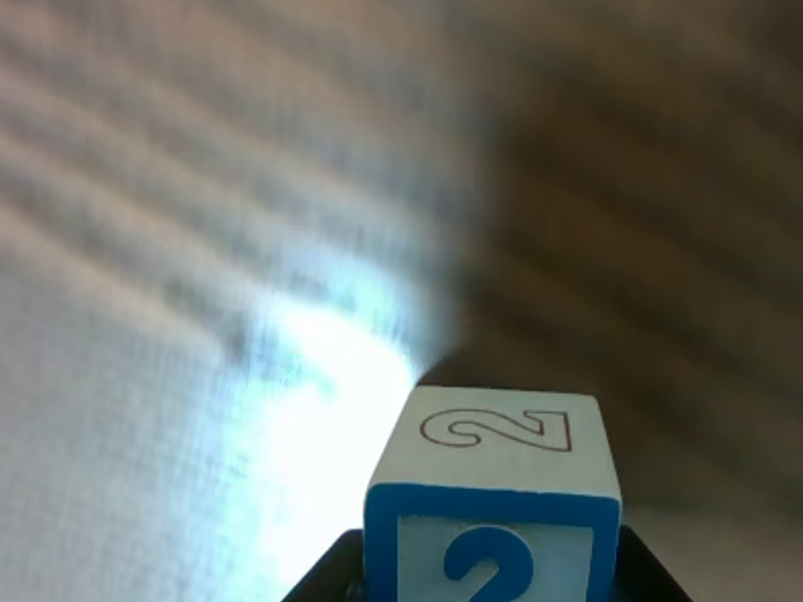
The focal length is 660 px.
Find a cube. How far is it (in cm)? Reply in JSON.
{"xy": [495, 503], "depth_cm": 7.8}
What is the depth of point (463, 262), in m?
0.099
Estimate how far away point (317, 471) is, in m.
0.113
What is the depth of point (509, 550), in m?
0.079
